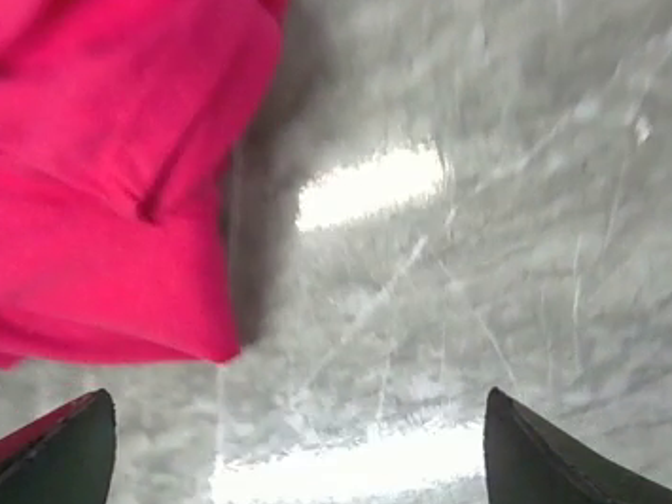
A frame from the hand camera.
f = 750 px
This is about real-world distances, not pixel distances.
The distance of the point at 67,317 from the point at 406,198 is about 15.3 cm.
The distance between the lens and the point at 245,78 is 26.6 cm.
Taking depth into account, the point at 245,78 and the point at 614,249 are 14.2 cm apart.
Of the pair the point at 50,126 and the point at 67,317, the one farther out is the point at 67,317.
Measured from the camera, the point at 462,150 is 28.0 cm away.
